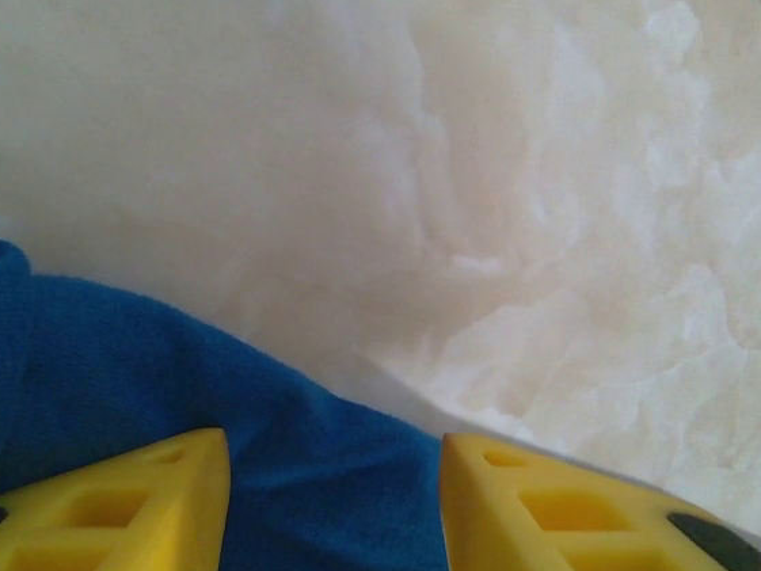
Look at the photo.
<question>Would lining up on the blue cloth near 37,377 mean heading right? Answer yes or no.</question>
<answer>No.</answer>
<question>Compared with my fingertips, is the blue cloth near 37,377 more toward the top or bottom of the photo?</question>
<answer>Top.</answer>
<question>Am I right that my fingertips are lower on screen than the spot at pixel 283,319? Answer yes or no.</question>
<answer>Yes.</answer>
